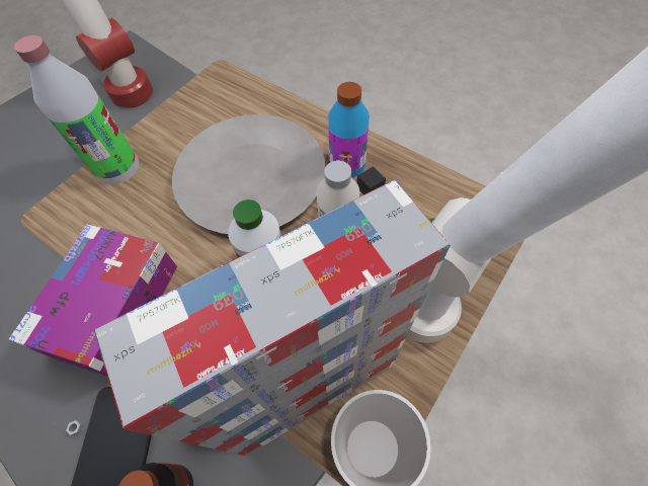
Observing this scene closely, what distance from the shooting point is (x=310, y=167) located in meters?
0.604

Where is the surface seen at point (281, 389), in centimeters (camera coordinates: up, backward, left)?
(-10.0, -28.0, 2.9)

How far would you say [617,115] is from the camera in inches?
7.04

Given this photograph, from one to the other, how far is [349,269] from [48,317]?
39.4cm

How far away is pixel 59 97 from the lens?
0.485 metres

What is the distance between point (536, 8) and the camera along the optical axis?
6.854 feet

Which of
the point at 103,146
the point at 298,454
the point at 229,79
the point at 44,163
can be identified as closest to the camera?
the point at 298,454

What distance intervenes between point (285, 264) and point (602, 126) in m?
0.164

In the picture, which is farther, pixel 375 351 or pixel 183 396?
pixel 375 351

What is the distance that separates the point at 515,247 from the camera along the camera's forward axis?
1.782 ft

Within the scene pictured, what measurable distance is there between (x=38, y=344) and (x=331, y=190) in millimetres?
351

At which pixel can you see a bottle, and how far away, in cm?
(348, 128), 52.4 cm

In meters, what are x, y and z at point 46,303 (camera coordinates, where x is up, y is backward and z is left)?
(-0.067, -0.455, 0.308)

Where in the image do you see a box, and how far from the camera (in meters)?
(93, 295), 0.458 meters

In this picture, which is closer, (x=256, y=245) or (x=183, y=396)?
(x=183, y=396)

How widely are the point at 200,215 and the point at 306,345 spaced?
0.384 m

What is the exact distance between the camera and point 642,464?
42.85 inches

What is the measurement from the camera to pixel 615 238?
1424mm

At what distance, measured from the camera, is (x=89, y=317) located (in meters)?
0.445
